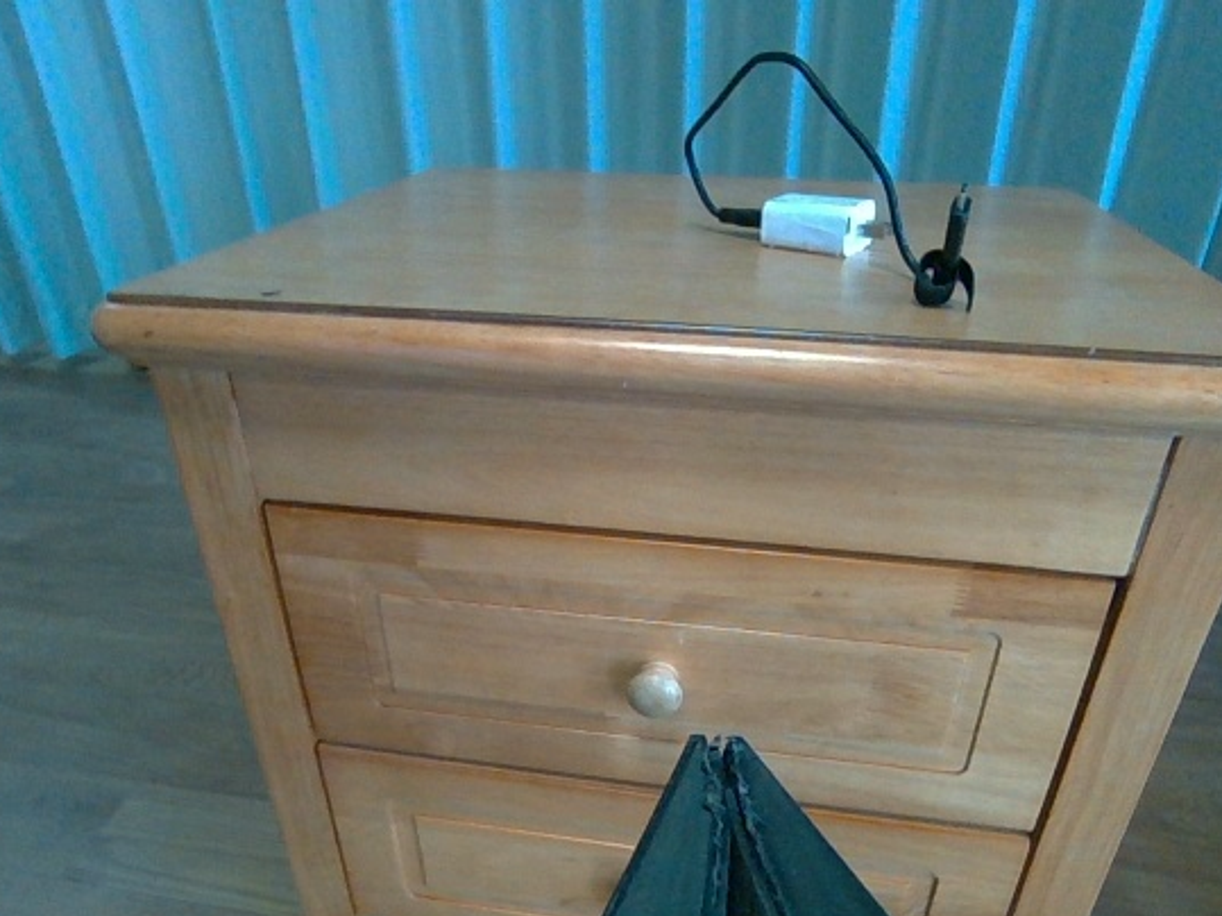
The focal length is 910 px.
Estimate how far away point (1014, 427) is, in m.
0.331
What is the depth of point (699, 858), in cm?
7.8
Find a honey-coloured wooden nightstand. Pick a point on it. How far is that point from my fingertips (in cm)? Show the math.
Where the fingertips would meet: at (690, 758), depth ≈ 10.0 cm
Honey-coloured wooden nightstand: at (688, 454), depth ≈ 36.1 cm
Forward = object depth - fingertip depth = 36.1 - 10.0 = 26.1 cm
Right of the fingertips ≈ 1.9 cm
Down from the fingertips ≈ -6.3 cm
Straight-line distance = √(forward² + right² + down²) = √(26.1² + 1.9² + (-6.3)²) = 26.9 cm
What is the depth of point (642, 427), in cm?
35.8
